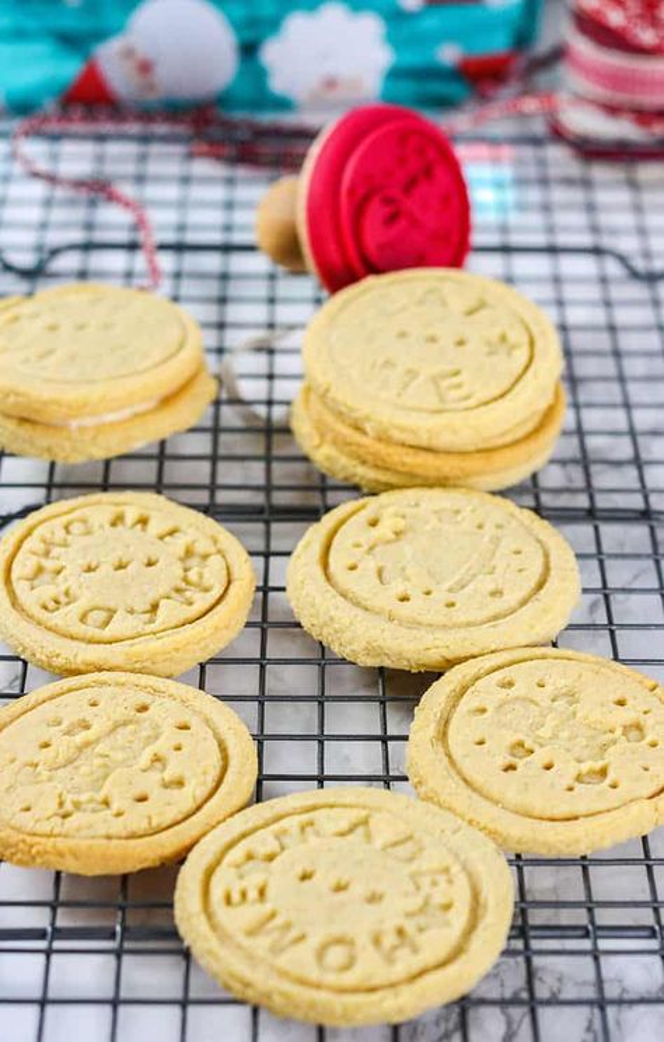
<question>From the camera's viewpoint, is the stacked cookie near 429,383 closer in than the golden brown cookie near 346,906?</question>
<answer>No.</answer>
<question>Compute the depth of the surface at 468,864 in camera coordinates. Use millimetres. Number only.</question>
<answer>527</answer>
<question>which one closer to camera, the surface at 157,662 or the surface at 660,338?</question>
<answer>surface at 157,662</answer>
